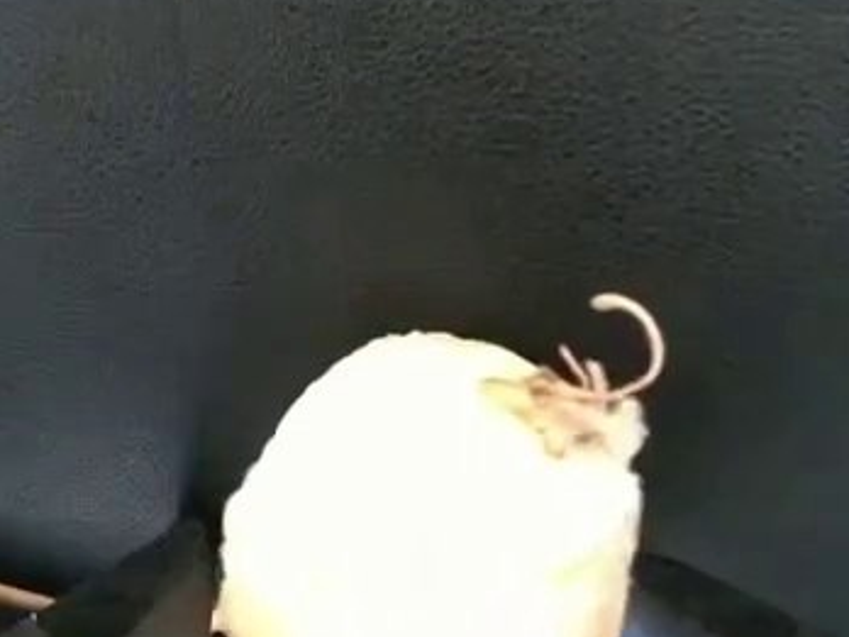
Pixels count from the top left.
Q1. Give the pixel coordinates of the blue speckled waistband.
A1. I can't answer that: there isn't a blue speckled waistband in the photo.

